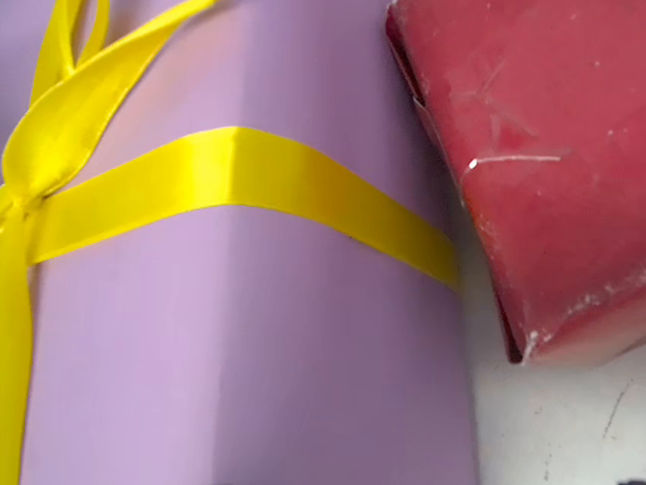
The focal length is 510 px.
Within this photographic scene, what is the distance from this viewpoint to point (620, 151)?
4.63 inches

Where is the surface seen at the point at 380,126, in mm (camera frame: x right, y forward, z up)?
(22, 180, 38)

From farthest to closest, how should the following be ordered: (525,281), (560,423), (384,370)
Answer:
(560,423) > (384,370) > (525,281)

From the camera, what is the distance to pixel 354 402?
0.14 m

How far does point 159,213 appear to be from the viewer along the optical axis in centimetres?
13.9

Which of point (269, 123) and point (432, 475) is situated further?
point (432, 475)

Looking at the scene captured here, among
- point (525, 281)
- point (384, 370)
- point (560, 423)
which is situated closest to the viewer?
point (525, 281)

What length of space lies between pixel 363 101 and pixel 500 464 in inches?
5.49

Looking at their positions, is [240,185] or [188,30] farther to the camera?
[188,30]

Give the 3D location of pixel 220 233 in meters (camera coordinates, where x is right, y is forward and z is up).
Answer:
(-0.023, 0.126, 0.002)

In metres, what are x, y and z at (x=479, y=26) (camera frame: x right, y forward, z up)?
(0.050, 0.154, 0.064)

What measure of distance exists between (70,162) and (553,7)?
15.1 centimetres

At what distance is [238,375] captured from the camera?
0.12 metres

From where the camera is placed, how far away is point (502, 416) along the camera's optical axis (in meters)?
0.20

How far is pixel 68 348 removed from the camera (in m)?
0.14

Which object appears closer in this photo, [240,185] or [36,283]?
[240,185]

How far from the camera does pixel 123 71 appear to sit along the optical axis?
163 mm

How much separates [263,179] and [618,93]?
0.313 ft

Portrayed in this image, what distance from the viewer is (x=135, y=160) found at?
15.2 cm

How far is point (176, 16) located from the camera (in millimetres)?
153

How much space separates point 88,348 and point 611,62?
0.15 metres

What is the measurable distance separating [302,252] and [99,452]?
0.197 feet

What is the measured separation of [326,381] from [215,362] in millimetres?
31
